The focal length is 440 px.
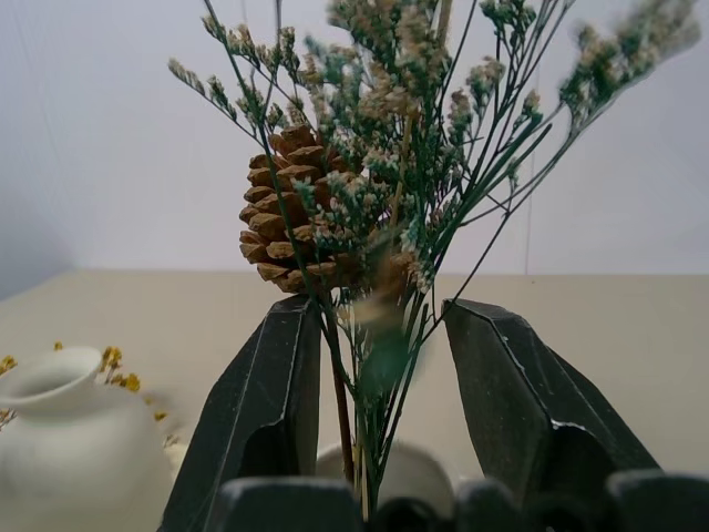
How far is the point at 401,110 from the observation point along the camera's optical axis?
9.1cm

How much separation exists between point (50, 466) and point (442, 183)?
21.6 cm

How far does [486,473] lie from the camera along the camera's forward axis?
0.079 metres

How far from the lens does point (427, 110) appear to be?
0.089m

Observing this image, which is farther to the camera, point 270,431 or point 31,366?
point 31,366

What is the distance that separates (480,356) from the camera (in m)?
0.082

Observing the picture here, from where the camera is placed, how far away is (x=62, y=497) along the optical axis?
199 mm

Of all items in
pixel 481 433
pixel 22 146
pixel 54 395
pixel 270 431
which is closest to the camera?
pixel 270 431

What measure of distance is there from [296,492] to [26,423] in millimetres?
217

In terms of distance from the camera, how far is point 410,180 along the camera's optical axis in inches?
3.76

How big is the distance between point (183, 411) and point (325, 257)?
0.347m

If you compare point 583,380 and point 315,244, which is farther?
point 315,244

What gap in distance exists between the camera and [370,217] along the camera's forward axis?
0.315 ft

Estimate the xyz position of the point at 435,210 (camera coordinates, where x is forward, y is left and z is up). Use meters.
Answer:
(0.101, -0.020, 0.012)

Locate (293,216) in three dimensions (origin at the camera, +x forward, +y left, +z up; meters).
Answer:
(0.104, 0.013, 0.011)

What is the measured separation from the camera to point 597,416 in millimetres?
62

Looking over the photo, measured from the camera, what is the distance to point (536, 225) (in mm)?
605

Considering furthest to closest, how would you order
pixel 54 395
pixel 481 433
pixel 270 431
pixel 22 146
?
pixel 22 146 → pixel 54 395 → pixel 481 433 → pixel 270 431

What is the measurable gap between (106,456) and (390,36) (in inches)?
8.71

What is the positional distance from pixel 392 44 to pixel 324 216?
0.124 ft

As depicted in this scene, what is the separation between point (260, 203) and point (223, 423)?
0.059m

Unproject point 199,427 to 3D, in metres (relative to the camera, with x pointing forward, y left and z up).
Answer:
(0.061, 0.021, -0.023)

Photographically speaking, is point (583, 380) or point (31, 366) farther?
point (31, 366)
